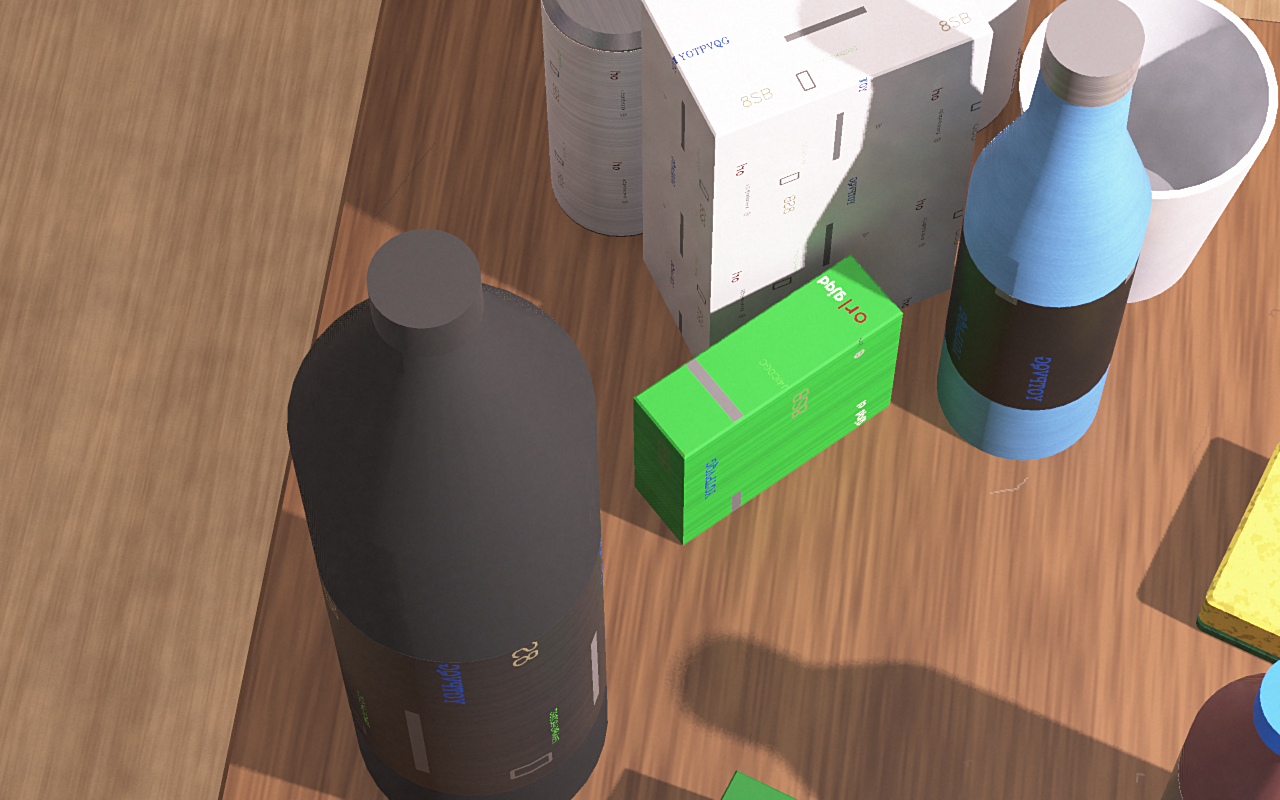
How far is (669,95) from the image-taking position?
1051 mm

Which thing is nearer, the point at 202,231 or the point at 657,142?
the point at 657,142

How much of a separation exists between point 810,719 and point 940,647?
2.12 inches

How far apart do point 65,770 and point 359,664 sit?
983mm

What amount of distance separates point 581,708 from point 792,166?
0.192 meters

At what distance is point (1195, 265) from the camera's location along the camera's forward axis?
1189 mm

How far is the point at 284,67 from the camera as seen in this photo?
2.154 meters

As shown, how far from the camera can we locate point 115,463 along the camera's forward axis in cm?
201.7

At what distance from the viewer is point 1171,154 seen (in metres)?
1.189

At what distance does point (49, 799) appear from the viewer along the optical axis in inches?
75.35

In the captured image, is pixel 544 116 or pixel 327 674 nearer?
pixel 327 674

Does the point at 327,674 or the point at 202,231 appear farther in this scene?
the point at 202,231

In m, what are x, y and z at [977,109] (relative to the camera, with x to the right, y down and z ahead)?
(0.114, -0.098, 1.072)

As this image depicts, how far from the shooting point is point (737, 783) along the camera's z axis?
1057 mm

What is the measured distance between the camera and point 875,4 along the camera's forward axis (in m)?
1.036

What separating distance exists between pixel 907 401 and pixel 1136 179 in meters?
0.170

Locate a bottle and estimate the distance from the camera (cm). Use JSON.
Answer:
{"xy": [457, 529], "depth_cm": 87.6}

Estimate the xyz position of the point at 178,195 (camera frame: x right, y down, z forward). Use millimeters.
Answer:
(-307, -136, 2108)
